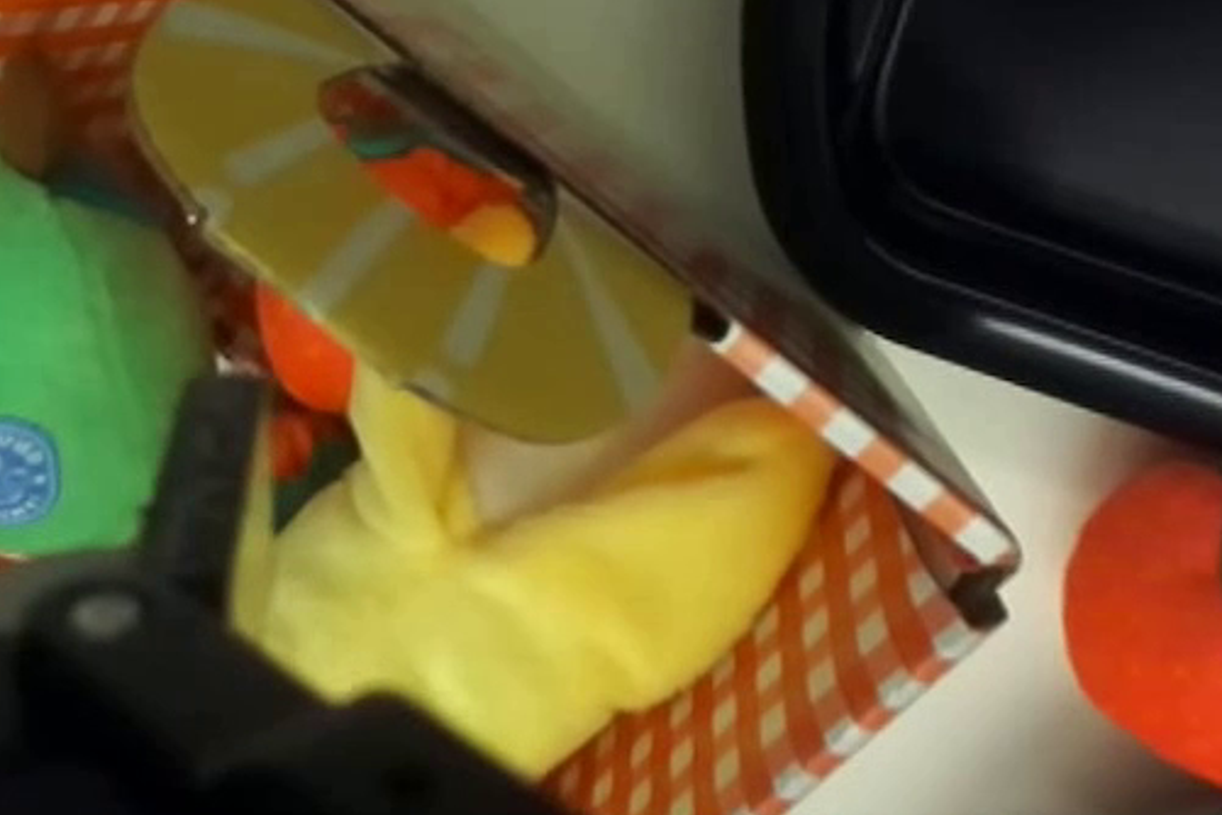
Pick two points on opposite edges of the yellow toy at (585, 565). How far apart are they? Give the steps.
Real span ≈ 6.6 cm
Edge pixels: (353, 471), (747, 630)
Span in the image = sqrt((747 - 353)^2 + (630 - 471)^2) = 425 px
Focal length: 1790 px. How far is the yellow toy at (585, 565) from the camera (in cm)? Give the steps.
Depth = focal length * real span / span in the image = 1790 * 6.6 / 425 = 27.8 cm
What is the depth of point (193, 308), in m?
0.31
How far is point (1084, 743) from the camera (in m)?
0.34
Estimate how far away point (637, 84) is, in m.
0.33
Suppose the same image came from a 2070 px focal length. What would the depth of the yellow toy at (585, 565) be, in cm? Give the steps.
Depth = focal length * real span / span in the image = 2070 * 6.6 / 425 = 32.1 cm
